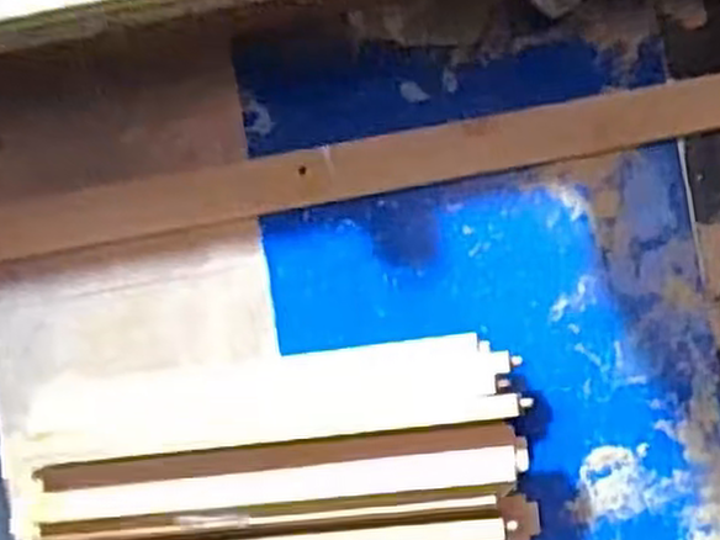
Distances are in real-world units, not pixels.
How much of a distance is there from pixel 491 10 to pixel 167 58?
176 mm

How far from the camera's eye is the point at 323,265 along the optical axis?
0.546 metres

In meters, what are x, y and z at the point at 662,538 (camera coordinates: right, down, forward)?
(0.165, 0.146, 0.484)

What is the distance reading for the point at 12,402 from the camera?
0.587 metres

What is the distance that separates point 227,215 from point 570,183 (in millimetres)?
192

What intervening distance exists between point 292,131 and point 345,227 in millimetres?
63

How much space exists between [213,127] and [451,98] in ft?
0.432

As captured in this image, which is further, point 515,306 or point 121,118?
point 121,118

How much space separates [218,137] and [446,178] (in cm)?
12.9

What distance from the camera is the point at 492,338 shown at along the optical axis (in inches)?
20.32

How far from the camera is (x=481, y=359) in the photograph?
0.498 metres

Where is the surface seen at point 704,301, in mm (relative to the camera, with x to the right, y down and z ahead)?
(188, 16, 490)

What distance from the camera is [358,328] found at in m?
0.541

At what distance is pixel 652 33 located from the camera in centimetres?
51.3

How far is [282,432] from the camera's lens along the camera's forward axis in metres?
0.501

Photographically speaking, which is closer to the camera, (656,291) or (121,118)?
(656,291)

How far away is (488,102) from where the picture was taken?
544 mm

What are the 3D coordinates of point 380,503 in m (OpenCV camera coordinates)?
(0.012, 0.119, 0.479)

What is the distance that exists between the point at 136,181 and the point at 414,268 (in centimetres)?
16.4

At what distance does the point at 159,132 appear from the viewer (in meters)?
0.569
